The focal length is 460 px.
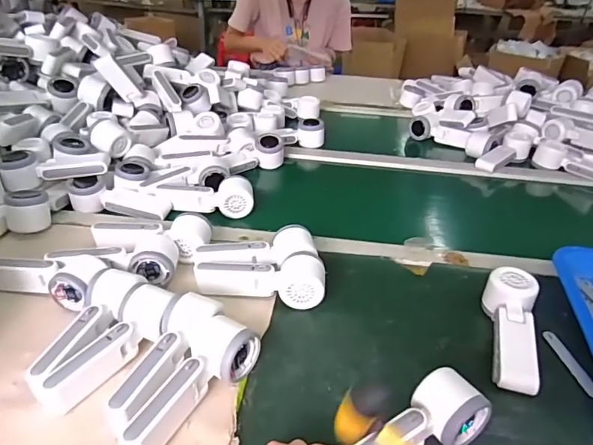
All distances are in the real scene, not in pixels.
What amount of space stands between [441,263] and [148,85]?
731mm

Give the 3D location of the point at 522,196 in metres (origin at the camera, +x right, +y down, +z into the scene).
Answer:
(0.535, -0.061, 1.098)

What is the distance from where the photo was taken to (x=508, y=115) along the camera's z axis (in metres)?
1.049

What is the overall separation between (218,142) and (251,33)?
1075mm

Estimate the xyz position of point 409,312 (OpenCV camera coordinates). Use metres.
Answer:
(0.147, 0.118, 0.608)

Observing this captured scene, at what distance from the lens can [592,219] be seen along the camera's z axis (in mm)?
1030

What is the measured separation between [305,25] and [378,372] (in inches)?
61.72

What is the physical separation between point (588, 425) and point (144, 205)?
674 mm

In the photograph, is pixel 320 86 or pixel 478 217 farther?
pixel 320 86

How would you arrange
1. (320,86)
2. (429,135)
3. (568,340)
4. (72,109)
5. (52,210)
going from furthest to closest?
(320,86)
(429,135)
(72,109)
(52,210)
(568,340)

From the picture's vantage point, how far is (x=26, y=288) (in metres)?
0.592

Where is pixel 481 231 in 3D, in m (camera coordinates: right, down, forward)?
(0.472, 0.024, 1.183)

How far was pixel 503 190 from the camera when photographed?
1.113 m

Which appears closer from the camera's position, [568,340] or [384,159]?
[568,340]

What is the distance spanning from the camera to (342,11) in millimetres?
1787

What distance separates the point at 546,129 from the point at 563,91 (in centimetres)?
18.0

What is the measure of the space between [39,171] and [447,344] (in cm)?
68.3

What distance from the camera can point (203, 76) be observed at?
1064 mm

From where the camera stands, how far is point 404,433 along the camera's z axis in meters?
0.412

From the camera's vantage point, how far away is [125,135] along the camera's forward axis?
84.4cm

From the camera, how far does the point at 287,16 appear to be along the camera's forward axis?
1.747 metres

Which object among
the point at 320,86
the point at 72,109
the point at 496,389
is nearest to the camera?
the point at 496,389

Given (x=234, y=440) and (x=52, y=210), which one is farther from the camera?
(x=52, y=210)
